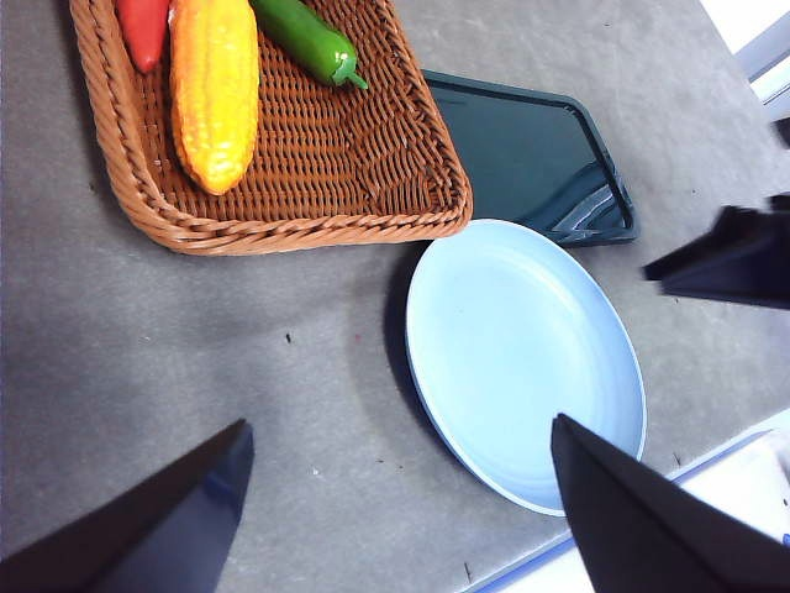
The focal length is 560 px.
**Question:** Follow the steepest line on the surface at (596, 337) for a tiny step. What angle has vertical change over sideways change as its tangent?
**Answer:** 36°.

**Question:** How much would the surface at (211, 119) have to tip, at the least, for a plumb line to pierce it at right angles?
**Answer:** 21°.

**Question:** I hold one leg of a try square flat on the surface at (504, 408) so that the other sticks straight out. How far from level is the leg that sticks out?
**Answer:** 89°.

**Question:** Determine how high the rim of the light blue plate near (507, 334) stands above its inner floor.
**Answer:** 19 mm.

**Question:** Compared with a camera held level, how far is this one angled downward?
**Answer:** 50°.

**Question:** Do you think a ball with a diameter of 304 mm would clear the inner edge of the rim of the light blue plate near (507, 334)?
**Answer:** No.

